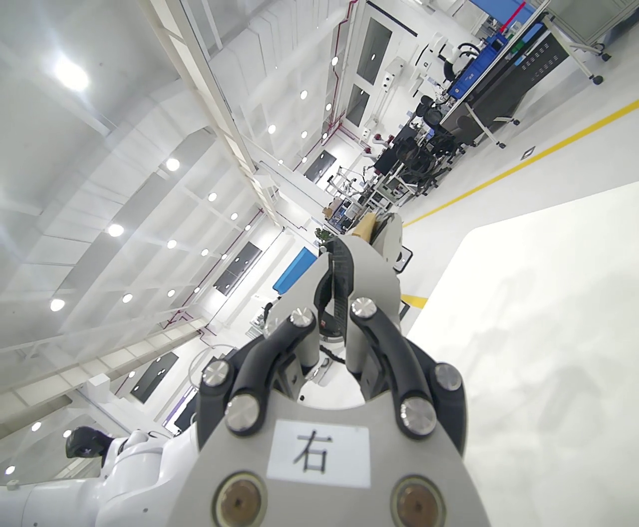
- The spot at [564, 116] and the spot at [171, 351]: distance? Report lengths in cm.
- Best guess: 744.5 centimetres.
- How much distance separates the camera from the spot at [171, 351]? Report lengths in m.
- It's 5.382 metres away.
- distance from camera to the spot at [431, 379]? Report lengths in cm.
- The depth is 6.8 centimetres.
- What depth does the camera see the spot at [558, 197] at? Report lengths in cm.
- 135.9 centimetres from the camera.
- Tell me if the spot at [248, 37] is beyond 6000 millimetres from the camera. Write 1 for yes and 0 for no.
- 0
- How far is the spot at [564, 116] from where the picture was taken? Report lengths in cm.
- I'd estimate 176.3 centimetres.
